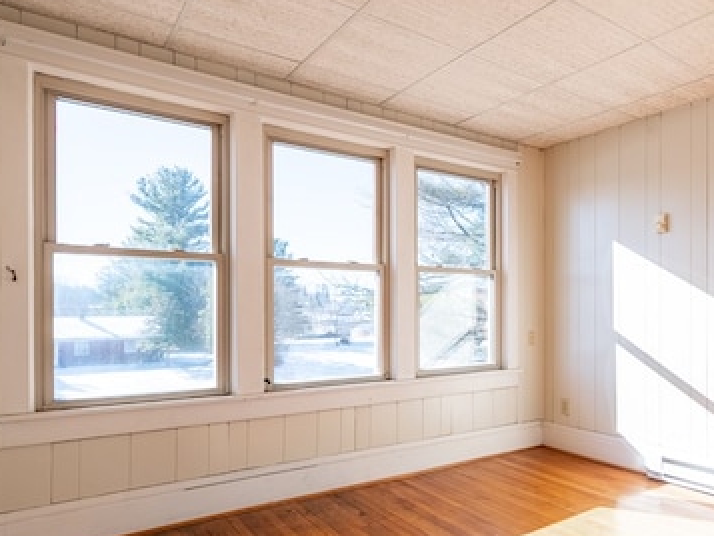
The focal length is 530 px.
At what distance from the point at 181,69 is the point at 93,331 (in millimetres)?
1478

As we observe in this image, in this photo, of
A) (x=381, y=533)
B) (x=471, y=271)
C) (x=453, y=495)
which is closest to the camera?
(x=381, y=533)

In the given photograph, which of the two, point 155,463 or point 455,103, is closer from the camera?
point 155,463

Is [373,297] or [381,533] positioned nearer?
[381,533]

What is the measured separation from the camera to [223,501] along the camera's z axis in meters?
3.12

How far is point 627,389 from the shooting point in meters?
3.70

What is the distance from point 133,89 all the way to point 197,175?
0.52 m

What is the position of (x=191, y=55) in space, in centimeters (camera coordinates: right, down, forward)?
(-88, -116, 324)

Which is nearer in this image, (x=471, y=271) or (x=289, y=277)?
(x=289, y=277)

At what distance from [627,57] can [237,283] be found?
2551 mm

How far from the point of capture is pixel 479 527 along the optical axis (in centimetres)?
275

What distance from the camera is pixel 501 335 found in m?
4.38

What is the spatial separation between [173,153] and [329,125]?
962mm

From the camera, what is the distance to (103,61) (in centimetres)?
300

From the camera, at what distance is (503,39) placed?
9.20 ft

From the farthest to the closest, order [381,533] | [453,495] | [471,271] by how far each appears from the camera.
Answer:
[471,271] > [453,495] > [381,533]

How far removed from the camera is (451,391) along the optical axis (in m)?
3.98

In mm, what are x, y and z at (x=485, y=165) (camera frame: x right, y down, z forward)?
(1063, -821, 4297)

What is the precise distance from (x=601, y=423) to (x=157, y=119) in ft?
12.1

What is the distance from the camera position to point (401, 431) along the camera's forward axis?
12.3ft

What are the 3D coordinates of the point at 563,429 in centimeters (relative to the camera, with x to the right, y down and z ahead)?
(175, 136, 421)

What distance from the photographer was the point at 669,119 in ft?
11.6

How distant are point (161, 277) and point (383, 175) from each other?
1664 millimetres
